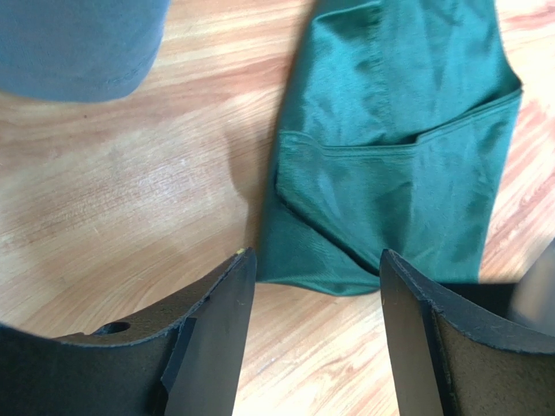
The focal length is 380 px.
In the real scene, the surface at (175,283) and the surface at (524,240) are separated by 0.372 meters, point to point.
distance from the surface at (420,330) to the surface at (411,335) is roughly 0.010 meters
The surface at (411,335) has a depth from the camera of 0.095 meters.
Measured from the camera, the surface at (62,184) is 0.159 meters away.
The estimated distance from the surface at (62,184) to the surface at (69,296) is 0.046 meters.
